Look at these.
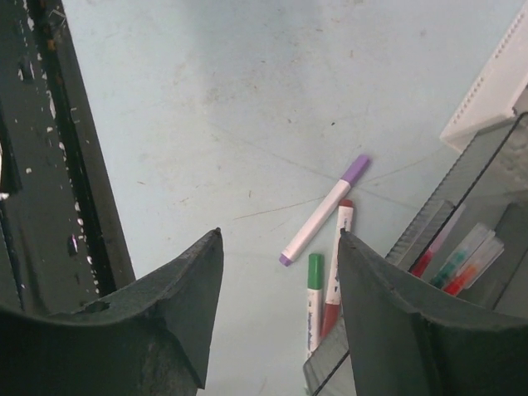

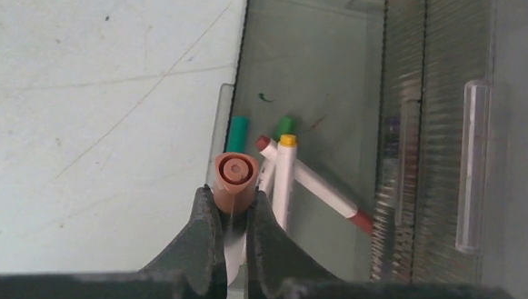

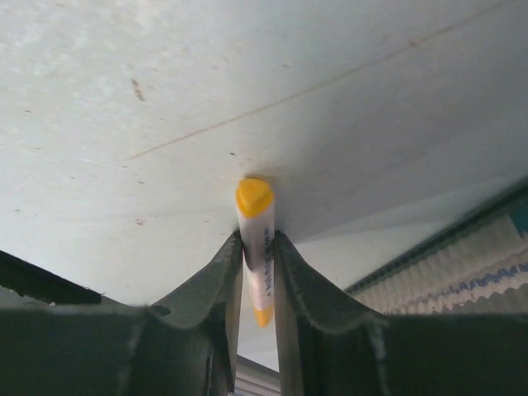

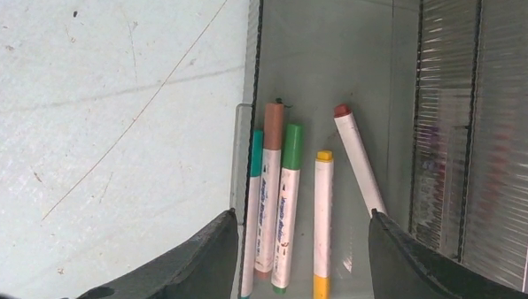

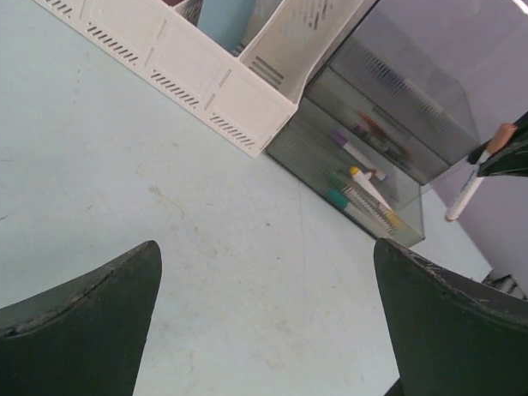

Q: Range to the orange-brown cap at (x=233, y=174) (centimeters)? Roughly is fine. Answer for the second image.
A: 10 centimetres
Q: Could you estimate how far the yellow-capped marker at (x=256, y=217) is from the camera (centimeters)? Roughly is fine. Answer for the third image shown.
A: 12 centimetres
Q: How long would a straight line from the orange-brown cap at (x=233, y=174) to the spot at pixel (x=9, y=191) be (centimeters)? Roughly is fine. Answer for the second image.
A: 26 centimetres
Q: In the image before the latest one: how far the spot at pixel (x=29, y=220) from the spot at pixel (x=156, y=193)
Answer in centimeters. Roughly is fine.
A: 8 centimetres
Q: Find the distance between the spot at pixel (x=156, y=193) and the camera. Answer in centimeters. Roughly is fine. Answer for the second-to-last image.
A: 26 centimetres
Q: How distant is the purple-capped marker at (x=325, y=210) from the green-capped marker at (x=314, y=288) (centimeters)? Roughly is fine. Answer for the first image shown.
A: 7 centimetres
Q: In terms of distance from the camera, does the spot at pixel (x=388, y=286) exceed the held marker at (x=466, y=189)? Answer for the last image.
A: No
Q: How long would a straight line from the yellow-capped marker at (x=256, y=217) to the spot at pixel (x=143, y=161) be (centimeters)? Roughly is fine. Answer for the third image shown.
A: 4 centimetres
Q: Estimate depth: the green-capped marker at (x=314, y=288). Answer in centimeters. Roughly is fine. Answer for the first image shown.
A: 31 centimetres
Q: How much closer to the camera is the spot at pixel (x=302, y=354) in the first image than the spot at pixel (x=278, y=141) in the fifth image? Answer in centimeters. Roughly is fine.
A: 19 centimetres
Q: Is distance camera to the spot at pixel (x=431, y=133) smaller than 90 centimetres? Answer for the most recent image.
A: Yes
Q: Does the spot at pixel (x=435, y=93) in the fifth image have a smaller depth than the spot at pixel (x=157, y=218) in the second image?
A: No
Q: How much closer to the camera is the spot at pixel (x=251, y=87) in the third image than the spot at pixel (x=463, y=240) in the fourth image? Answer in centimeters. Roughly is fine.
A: 9 centimetres
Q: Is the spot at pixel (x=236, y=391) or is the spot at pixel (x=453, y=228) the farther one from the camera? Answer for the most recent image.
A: The spot at pixel (x=453, y=228)
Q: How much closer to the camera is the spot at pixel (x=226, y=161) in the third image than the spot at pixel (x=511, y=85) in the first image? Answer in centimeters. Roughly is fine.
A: 15 centimetres
